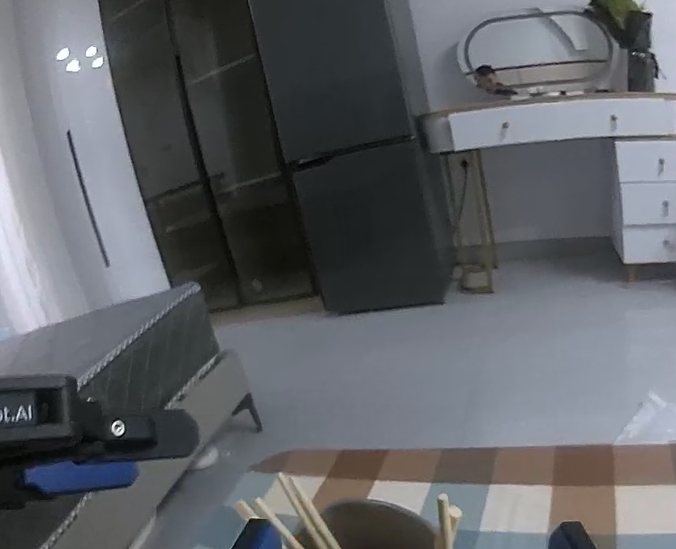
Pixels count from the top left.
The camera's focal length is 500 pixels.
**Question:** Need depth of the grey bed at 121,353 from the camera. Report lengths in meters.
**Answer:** I'd say 0.945 meters.

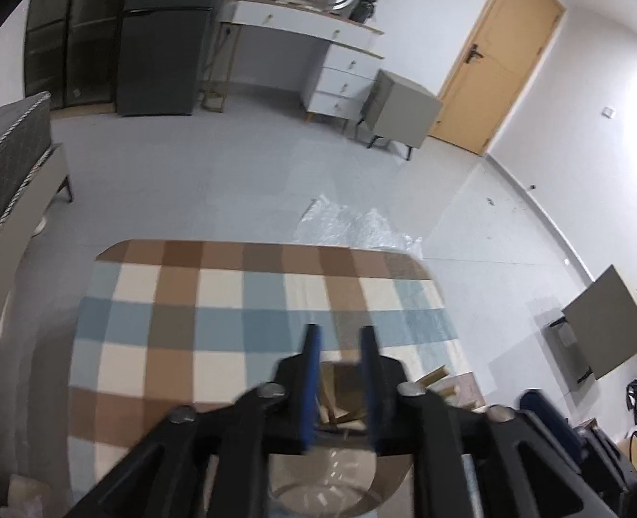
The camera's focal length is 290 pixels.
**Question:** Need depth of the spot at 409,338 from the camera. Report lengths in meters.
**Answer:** I'd say 0.417 meters.

